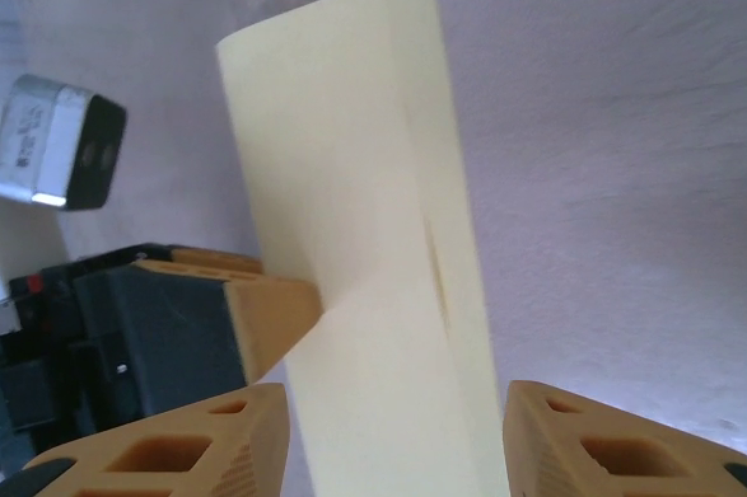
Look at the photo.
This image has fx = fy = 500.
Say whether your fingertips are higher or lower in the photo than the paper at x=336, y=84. The fingertips are lower in the photo.
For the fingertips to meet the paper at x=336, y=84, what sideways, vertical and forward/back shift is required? 0.9 inches left, 1.4 inches up and 4.7 inches forward in the hand's frame.
